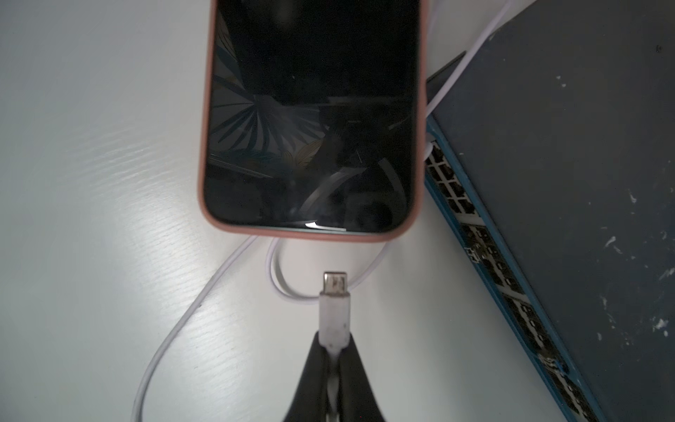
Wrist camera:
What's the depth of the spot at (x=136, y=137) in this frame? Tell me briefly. It's about 15.3 cm away.
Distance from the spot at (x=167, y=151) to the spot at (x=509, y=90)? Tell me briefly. Somewhere around 22.8 cm.
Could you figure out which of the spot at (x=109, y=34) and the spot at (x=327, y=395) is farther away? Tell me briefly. That's the spot at (x=109, y=34).
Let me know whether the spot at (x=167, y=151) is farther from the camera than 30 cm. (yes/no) no
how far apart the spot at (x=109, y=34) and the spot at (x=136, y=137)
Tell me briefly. 6.2 cm
